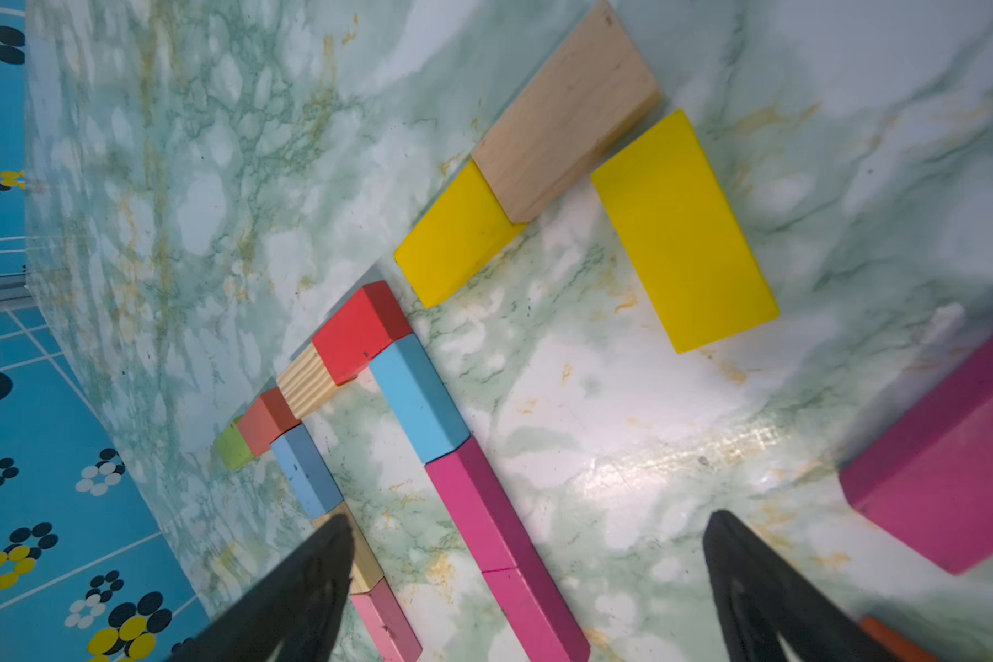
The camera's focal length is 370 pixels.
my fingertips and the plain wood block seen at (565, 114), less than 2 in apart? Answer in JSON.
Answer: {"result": false}
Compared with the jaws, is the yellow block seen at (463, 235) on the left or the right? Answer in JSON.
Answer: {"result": "left"}
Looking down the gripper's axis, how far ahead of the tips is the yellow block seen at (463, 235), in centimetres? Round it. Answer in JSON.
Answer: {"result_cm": 8}
